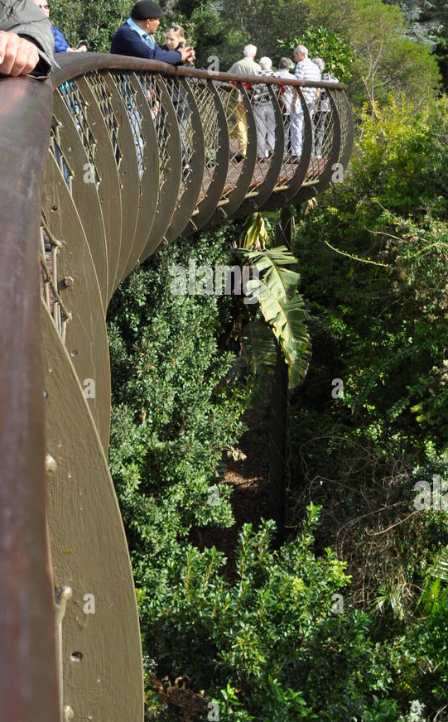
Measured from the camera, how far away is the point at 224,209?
8923 millimetres

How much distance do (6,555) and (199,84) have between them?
24.9ft

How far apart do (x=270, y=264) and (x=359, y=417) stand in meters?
4.31

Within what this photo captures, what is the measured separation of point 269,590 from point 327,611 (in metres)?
0.69

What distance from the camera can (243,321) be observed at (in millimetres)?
13421

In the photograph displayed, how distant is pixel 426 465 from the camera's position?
13551 millimetres

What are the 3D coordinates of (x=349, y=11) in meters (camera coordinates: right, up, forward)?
(3.20, 8.89, 23.67)

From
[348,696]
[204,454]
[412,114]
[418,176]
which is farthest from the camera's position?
[412,114]

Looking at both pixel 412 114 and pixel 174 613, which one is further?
pixel 412 114

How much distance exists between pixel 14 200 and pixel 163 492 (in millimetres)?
10648

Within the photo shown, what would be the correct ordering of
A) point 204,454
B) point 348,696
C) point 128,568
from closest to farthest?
point 128,568 → point 348,696 → point 204,454

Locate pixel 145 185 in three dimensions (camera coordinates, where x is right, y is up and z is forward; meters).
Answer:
(-0.45, 1.01, 5.40)

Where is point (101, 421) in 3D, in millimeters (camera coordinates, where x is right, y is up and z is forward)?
(-442, -219, 3415)

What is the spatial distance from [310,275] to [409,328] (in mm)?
2658

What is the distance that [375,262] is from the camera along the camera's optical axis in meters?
14.0

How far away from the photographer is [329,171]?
12394 mm

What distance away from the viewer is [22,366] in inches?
31.2

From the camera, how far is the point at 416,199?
14.1 m

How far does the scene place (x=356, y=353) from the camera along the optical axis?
1498cm

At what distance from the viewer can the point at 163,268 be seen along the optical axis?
1028 centimetres

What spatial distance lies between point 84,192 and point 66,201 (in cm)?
98

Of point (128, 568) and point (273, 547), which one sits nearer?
point (128, 568)

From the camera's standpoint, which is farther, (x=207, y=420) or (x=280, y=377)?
(x=280, y=377)
